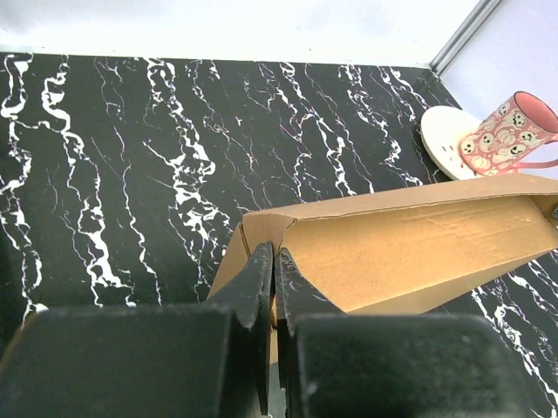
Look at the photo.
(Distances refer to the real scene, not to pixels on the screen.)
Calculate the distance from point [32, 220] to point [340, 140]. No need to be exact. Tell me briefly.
The 3D distance between point [32, 220] and point [340, 140] comes to 40 centimetres.
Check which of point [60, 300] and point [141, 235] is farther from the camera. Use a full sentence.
In terms of distance to the camera, between point [60, 300] and point [141, 235] the larger belongs to point [141, 235].
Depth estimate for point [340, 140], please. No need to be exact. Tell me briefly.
Measured from the camera, point [340, 140] is 52 centimetres away.
